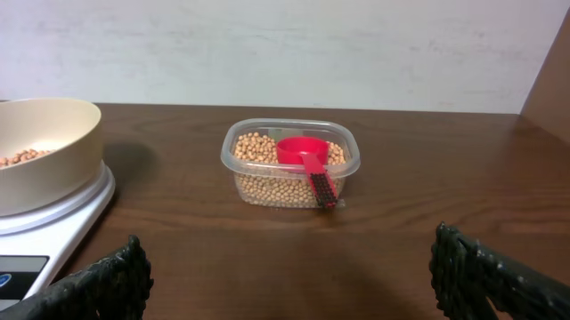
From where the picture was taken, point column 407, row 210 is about 35.9 cm away.
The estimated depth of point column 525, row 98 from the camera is 61.6 cm.
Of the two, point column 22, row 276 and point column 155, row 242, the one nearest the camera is point column 22, row 276.
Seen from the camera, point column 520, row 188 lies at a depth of 40.6 cm.
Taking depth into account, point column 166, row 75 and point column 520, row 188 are 62.8 cm apart.
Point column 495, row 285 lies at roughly 6.6 cm from the camera.
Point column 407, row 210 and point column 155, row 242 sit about 29.6 cm from each other.
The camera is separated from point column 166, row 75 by 57.1 cm.
